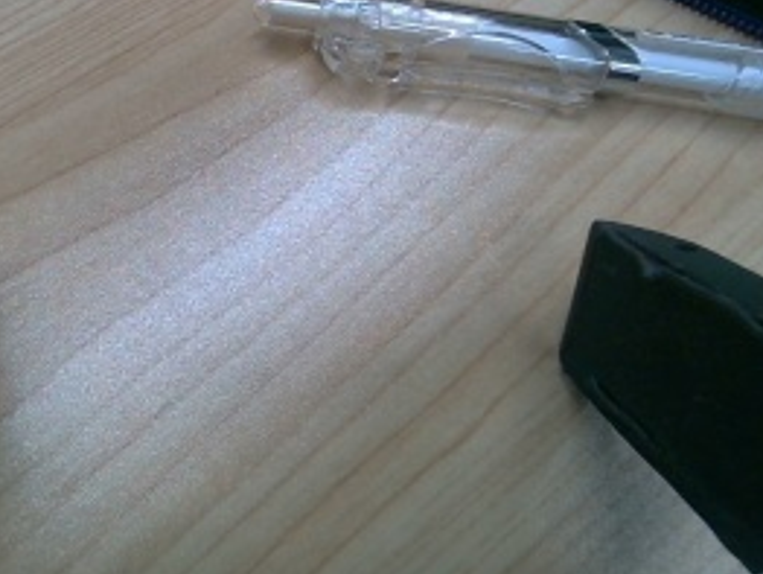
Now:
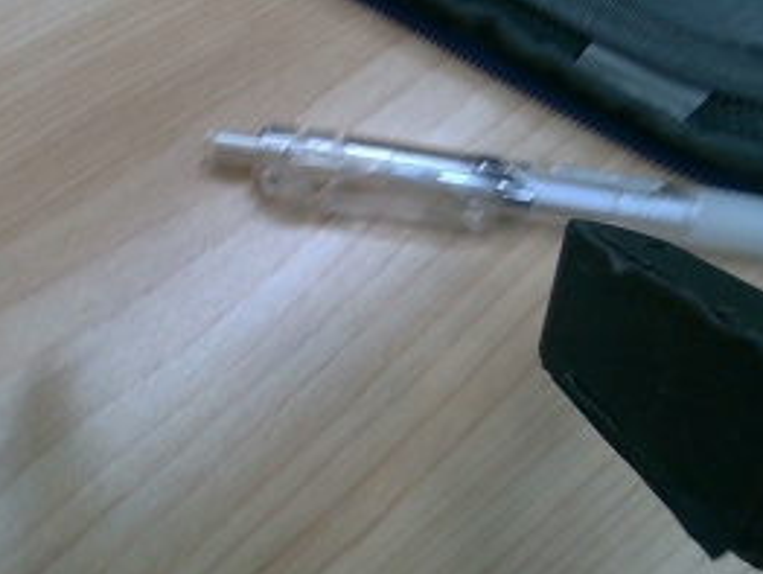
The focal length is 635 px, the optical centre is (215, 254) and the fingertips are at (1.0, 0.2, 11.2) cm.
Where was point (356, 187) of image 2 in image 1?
[435, 59]
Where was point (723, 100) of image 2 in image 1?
out of view
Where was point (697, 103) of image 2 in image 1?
out of view
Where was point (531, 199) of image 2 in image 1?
[636, 72]
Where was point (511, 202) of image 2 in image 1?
[612, 75]
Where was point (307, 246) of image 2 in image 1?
[377, 125]
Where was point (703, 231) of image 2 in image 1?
out of view
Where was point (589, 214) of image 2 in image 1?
[703, 88]
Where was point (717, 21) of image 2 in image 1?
out of view
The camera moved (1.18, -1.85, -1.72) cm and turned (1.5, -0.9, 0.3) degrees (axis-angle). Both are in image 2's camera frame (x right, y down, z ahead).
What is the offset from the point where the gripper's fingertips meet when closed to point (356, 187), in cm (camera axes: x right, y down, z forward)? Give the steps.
Match in image 1: (435, 59)
Lens distortion: small
Corrected for the turn = (435, 59) rotated by (-1.5, 0.9, -0.3) degrees = (444, 75)
Shift in y = 75 - 187 = -112 px
Pixels from centre = 75 - 254 = -179 px
Depth = (focal length * move down - pixels from centre * move ahead) / shift = (635 * (-1.85) - (-179) * (-1.72)) / (-112) = (-1174.75 - 307.88) / (-112) = -1482.63 / (-112) = 13.2 cm
Right of the camera = (x - centre x) * depth / focal length = (356 - 215) * 13.2 / 635 = 2.9 cm
Down from the camera = (y - centre y) * depth / focal length = (187 - 254) * 13.2 / 635 = -1.4 cm
From the fingertips = (right, down, depth) - fingertips = (2.9, -1.4, 13.2) - (1.0, 0.2, 11.2) = (1.9, -1.6, 2.0) cm
Between the fingers? no
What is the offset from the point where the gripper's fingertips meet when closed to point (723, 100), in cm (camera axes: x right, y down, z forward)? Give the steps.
Match in image 1: out of view, so can't triangulate
Depth ~ 13.3 cm
Right of the camera ~ 10.8 cm
Down from the camera ~ -3.3 cm
From the fingertips = (right, down, depth) - fingertips = (10.8, -3.3, 13.3) - (1.0, 0.2, 11.2) = (9.8, -3.5, 2.1) cm
Between the fingers? no
